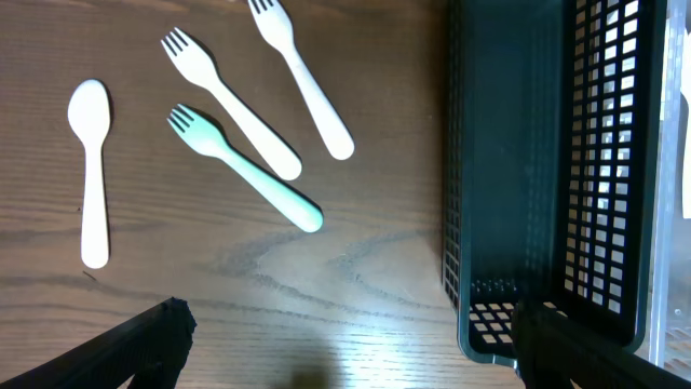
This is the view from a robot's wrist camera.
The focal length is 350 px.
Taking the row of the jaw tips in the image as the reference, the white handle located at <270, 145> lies above it.
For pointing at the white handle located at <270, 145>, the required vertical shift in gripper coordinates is down.
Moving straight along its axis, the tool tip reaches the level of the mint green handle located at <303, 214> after 19 centimeters.
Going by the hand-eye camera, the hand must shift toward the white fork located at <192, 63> up.
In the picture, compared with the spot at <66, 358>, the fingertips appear higher.
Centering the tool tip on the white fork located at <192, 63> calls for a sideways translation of 13 centimeters left.
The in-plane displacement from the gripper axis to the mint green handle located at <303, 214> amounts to 4 centimeters left and 8 centimeters down.
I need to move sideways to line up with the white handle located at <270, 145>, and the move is 7 centimeters left.
